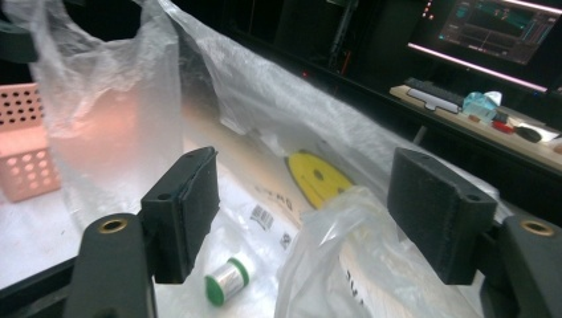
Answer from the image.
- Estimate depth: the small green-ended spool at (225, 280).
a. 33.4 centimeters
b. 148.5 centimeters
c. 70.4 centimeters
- a.
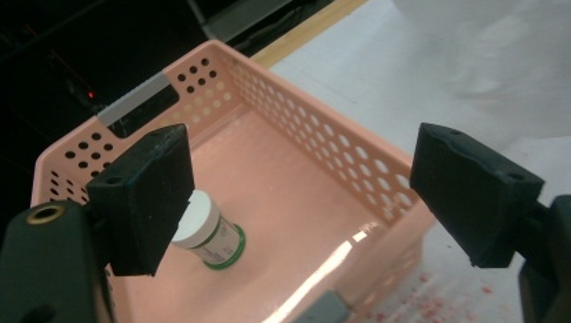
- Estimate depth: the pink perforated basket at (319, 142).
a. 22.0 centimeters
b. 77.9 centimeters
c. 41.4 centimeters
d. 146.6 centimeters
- a.
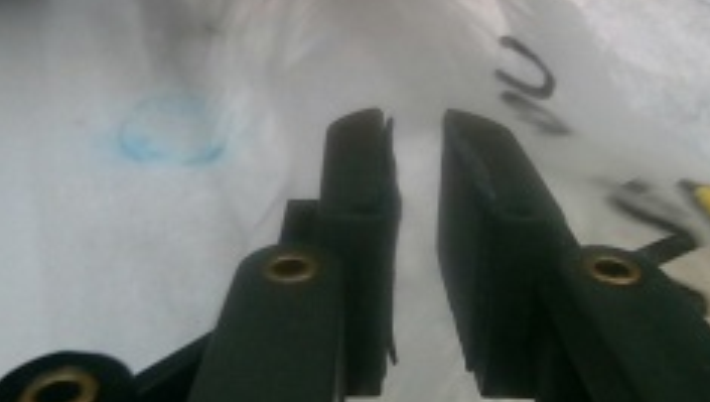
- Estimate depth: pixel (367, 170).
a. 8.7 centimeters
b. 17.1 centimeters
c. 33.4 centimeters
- a.
